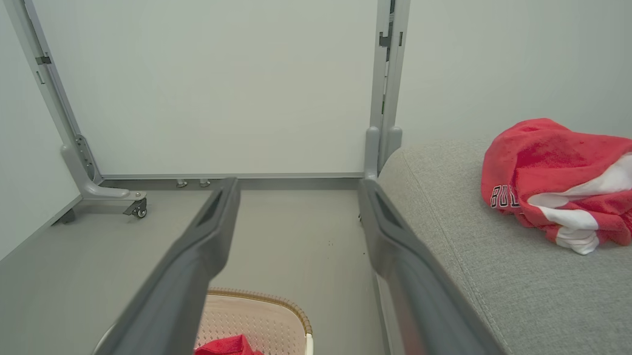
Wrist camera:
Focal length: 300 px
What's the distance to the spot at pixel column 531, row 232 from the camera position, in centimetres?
32.9
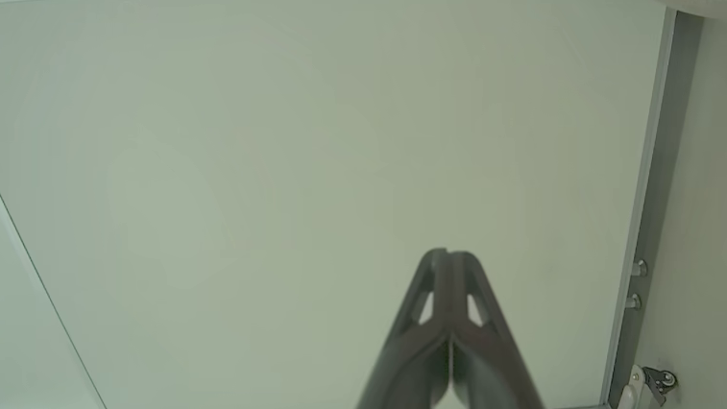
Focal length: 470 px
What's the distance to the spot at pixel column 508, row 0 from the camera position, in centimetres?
72.4
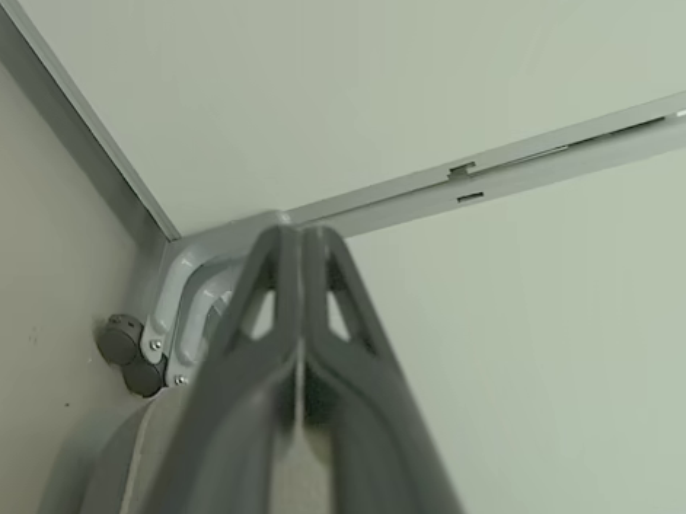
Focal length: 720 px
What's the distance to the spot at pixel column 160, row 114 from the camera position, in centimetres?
86.0
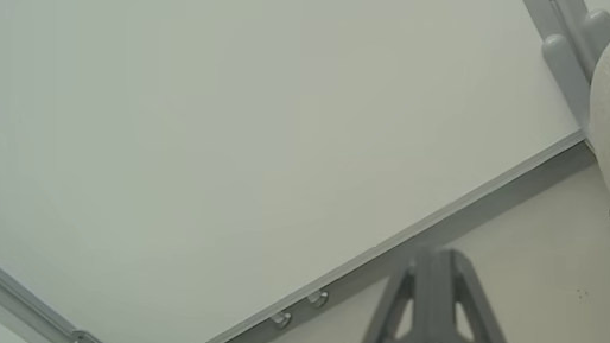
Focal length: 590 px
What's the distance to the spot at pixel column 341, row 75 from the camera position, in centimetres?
86.7
